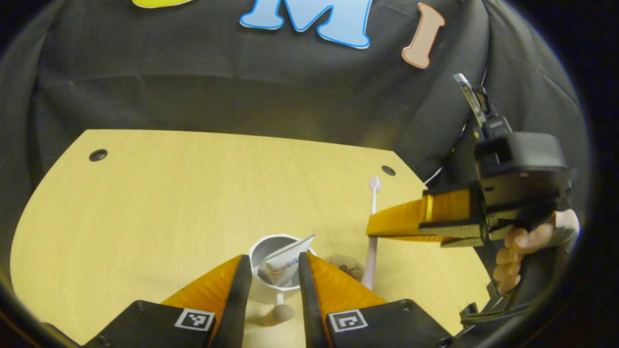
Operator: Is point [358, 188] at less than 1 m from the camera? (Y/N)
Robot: Y
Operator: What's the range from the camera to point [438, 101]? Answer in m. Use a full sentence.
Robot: The distance from the camera to point [438, 101] is 0.760 m.
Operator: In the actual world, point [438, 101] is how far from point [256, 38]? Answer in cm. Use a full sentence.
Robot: Point [438, 101] and point [256, 38] sit about 79.7 cm from each other.
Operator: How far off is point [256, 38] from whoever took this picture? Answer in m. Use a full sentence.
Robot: Point [256, 38] appears at a camera distance of 0.460 m.
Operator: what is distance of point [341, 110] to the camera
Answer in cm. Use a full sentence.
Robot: The camera sees point [341, 110] at a depth of 68.0 cm.
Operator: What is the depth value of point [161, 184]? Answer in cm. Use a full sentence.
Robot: In this image, the depth of point [161, 184] is roughly 33.1 cm.
